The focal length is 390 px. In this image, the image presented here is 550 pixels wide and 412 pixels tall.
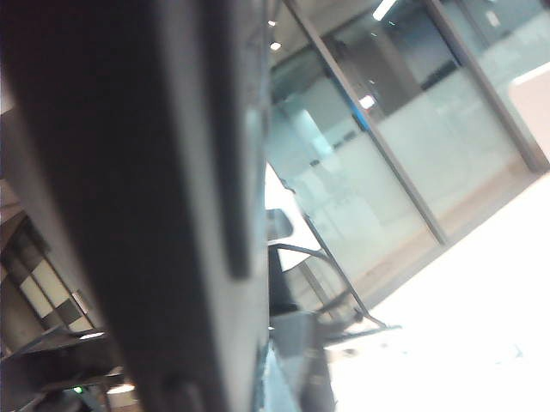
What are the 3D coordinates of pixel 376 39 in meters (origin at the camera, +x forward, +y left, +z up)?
(3.437, -0.848, 1.446)

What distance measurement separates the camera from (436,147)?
334.8 centimetres

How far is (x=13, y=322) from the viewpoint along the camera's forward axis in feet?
15.619

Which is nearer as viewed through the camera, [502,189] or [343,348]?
[343,348]

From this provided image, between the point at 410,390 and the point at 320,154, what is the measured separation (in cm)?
277.4

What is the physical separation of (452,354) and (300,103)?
293.9 centimetres

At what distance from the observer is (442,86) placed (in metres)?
3.388

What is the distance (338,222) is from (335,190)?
0.920 feet

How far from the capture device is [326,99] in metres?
3.400

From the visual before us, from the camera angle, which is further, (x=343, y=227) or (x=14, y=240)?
(x=14, y=240)

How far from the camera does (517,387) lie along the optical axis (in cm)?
58.1

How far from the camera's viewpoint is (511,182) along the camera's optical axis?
329.9cm

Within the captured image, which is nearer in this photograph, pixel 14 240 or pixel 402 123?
pixel 402 123

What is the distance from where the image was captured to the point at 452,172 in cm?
332.9

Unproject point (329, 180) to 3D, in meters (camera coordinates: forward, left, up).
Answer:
(3.354, -0.427, 0.208)

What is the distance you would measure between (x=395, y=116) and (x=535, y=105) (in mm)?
2631

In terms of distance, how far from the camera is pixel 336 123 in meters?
3.384
